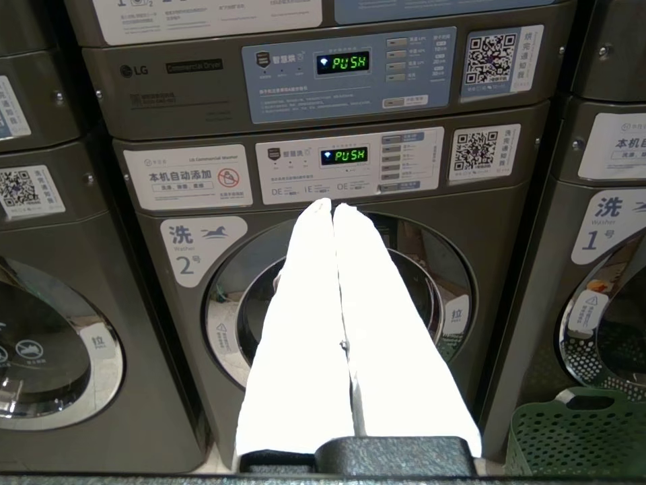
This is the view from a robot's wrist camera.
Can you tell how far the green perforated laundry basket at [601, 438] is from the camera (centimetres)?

That's 109.0 cm.

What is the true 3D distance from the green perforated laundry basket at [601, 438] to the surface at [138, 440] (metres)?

Around 1.142 m, point to point.

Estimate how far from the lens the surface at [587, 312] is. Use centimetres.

About 88.7 cm from the camera.

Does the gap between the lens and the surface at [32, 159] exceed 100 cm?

No

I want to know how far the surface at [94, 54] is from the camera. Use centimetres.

It's roughly 57.5 cm from the lens.

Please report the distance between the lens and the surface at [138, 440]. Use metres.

It's about 1.103 m away.

